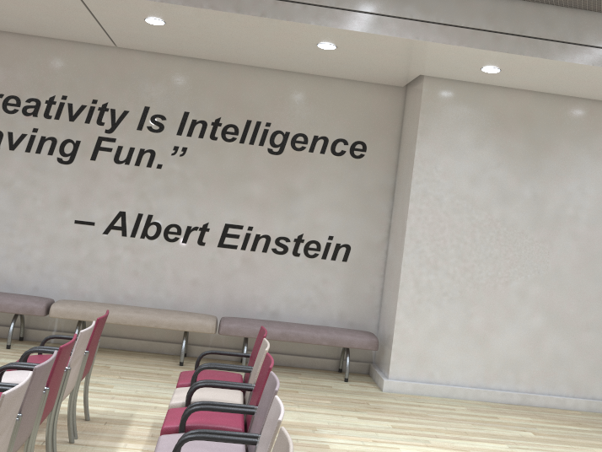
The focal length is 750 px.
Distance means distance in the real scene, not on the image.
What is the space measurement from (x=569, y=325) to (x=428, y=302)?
1652 millimetres

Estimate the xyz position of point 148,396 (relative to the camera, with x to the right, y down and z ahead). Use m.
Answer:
(-1.39, 1.56, 6.91)

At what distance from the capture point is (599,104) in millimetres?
8406

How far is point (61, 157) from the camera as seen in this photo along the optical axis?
28.7 ft

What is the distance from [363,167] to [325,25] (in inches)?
108

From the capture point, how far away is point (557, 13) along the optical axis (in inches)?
266

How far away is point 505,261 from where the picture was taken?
836cm

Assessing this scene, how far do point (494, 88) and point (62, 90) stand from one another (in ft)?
16.3

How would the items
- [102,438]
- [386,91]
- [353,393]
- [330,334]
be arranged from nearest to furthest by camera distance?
1. [102,438]
2. [353,393]
3. [330,334]
4. [386,91]

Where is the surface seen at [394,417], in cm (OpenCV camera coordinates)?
(89, 183, 718)

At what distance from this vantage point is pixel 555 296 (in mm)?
8419

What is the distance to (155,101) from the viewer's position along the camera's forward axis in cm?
882

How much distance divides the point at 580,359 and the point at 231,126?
4.84m

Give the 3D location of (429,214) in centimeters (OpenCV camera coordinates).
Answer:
(143, -13, 827)

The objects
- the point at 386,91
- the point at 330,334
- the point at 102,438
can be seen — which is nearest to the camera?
the point at 102,438

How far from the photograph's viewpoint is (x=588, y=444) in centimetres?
703

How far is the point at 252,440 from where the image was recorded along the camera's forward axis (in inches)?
153

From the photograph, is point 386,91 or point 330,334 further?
point 386,91

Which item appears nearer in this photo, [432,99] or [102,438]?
[102,438]

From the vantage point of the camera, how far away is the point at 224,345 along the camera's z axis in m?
8.97

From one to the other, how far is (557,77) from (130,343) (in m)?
5.57

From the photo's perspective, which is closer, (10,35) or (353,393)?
(353,393)

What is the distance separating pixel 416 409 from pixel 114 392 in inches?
117
